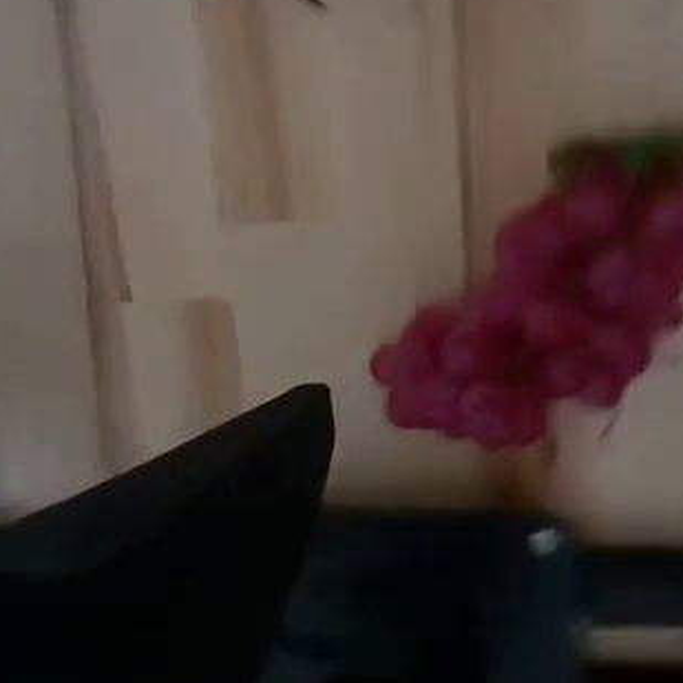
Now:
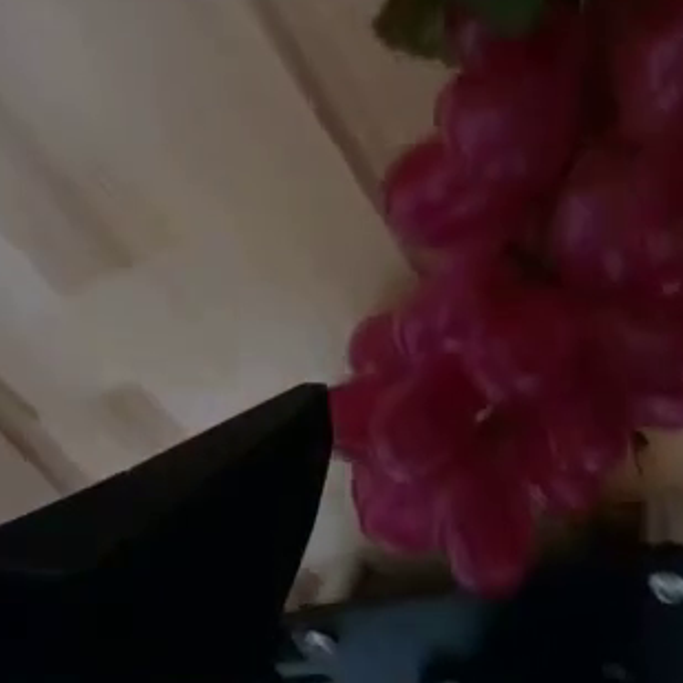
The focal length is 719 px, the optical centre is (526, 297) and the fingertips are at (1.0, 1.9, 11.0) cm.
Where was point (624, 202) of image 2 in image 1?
[625, 269]
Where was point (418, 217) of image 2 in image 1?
[519, 242]
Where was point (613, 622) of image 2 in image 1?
[496, 561]
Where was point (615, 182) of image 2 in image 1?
[624, 259]
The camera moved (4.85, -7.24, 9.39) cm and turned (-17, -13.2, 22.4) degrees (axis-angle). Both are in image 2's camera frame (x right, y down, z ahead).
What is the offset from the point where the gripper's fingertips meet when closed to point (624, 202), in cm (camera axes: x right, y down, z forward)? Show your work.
Match in image 1: (625, 269)
Lens distortion: small
Without the rotation = (625, 269) rotated by (17, 13.2, -22.4) degrees = (746, -34)
Parallax in y = -34 - 202 = -236 px
Pixels from centre = -34 - 297 = -331 px
Depth = (focal length · move down - pixels from centre · move ahead) / parallax = (719 · (-7.24) - (-331) · 9.39) / (-236) = (-5205.56 - (-3108.09)) / (-236) = -2097.47 / (-236) = 8.9 cm
Right of the camera = (x - centre x) · depth / focal length = (624 - 526) · 8.9 / 719 = 1.2 cm
Down from the camera = (y - centre y) · depth / focal length = (202 - 297) · 8.9 / 719 = -1.2 cm
Offset = (right, down, depth) - fingertips = (1.2, -1.2, 8.9) - (1.0, 1.9, 11.0) = (0.2, -3.1, -2.1) cm
Would closing now pinch that exact spot? no
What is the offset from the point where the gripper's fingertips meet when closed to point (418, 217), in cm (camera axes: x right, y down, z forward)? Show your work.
Match in image 1: (519, 242)
Lens distortion: small
Without the rotation = (519, 242) rotated by (17, 13.2, -22.4) degrees = (623, -10)
Parallax in y = -10 - 217 = -227 px
Pixels from centre = -10 - 297 = -307 px
Depth = (focal length · move down - pixels from centre · move ahead) / parallax = (719 · (-7.24) - (-307) · 9.39) / (-227) = (-5205.56 - (-2882.73)) / (-227) = -2322.83 / (-227) = 10.2 cm
Right of the camera = (x - centre x) · depth / focal length = (418 - 526) · 10.2 / 719 = -1.5 cm
Down from the camera = (y - centre y) · depth / focal length = (217 - 297) · 10.2 / 719 = -1.1 cm
Offset = (right, down, depth) - fingertips = (-1.5, -1.1, 10.2) - (1.0, 1.9, 11.0) = (-2.5, -3.0, -0.8) cm
Would closing now pinch that exact spot? no
